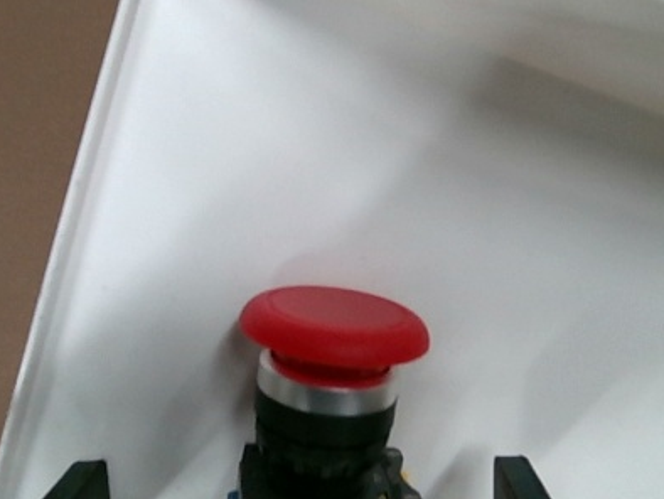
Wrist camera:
The red mushroom cap @ (331, 331) is how far from the camera (inches)? Digits only.
5.3
Tell me how far into the scene point (257, 208) sits, measured from the camera. I need it in inches. Digits only.
5.9
What's the distance to point (59, 162) from the camera position (inches)? Digits only.
11.1
What's the camera's distance to point (425, 364) (inches)? Digits only.
6.5
